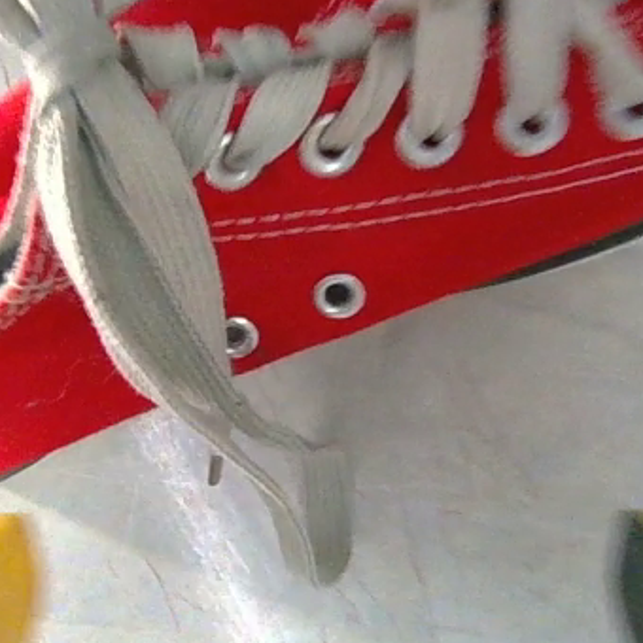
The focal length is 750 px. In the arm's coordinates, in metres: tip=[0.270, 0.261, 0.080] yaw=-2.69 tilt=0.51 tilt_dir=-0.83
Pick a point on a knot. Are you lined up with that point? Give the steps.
Knot: pixel (57, 61)
Spot straight below the gripper: (376, 444)
Offset right in the picture ~ -0.033 m
Offset up in the picture ~ 0.063 m
Picture right, in the arm's axes = (cos(yaw), sin(yaw)) = (cos(-2.69), sin(-2.69)) = (-0.900, -0.436)
Picture up, in the arm's axes = (-sin(yaw), cos(yaw)) = (0.436, -0.900)
Move = offset right * picture right + offset up * picture up = -0.033 * (-0.900, -0.436) + 0.063 * (0.436, -0.900) = (0.057, -0.042) m
Target = tip + move = (0.270, 0.261) + (0.057, -0.042) = (0.327, 0.219) m
Distance to move = sqrt(0.057**2 + (-0.042)**2) = 0.071 m
Lined up (within 0.02 m)? 0.071 >= 0.02, so no
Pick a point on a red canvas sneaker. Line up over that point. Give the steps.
Red canvas sneaker: pixel (503, 48)
Spot straight below the gripper: (376, 444)
Offset right in the picture ~ 0.024 m
Offset up in the picture ~ 0.067 m
Picture right, in the arm's axes = (cos(yaw), sin(yaw)) = (cos(-2.69), sin(-2.69)) = (-0.900, -0.436)
Picture up, in the arm's axes = (-sin(yaw), cos(yaw)) = (0.436, -0.900)
Move = offset right * picture right + offset up * picture up = 0.024 * (-0.900, -0.436) + 0.067 * (0.436, -0.900) = (0.008, -0.071) m
Target = tip + move = (0.270, 0.261) + (0.008, -0.071) = (0.278, 0.190) m
Distance to move = sqrt(0.008**2 + (-0.071)**2) = 0.071 m
Lined up to begin with (within 0.02 m)? 0.071 >= 0.02, so no
